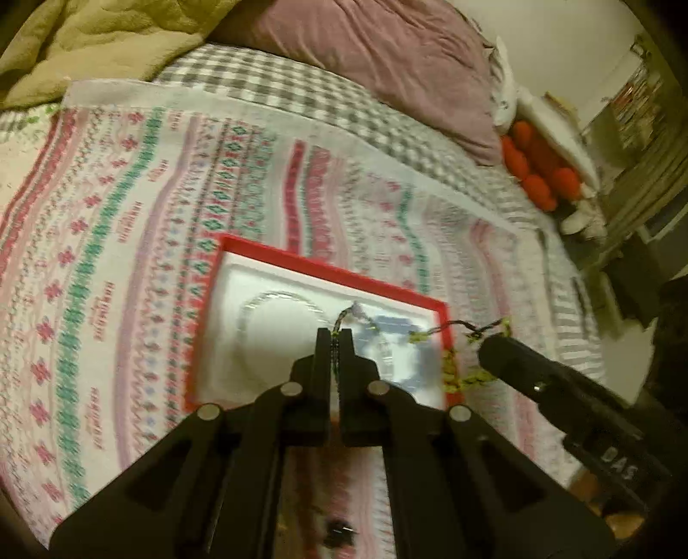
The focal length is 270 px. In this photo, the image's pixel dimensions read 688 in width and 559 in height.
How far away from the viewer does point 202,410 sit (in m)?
0.065

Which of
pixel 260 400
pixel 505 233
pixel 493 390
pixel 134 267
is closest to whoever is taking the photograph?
pixel 260 400

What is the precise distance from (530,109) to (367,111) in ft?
2.512

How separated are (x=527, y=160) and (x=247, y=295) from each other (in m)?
1.021

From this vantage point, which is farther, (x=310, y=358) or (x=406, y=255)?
(x=406, y=255)

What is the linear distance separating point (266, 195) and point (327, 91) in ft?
0.676

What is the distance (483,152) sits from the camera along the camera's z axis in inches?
24.05

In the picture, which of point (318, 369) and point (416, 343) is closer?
point (318, 369)

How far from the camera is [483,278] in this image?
1.144ft

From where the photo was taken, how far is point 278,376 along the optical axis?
13.4cm

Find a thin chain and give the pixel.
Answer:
[344, 315]

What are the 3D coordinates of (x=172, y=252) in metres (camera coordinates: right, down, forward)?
(-0.116, -0.014, 0.165)

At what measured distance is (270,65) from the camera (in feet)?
0.973

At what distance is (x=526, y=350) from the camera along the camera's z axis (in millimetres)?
100

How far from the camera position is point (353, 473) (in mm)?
154

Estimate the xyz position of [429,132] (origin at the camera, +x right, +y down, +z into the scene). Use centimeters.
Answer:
(20.6, -29.4, 48.1)

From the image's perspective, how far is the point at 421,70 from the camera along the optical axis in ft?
1.467

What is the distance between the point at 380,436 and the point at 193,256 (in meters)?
0.169
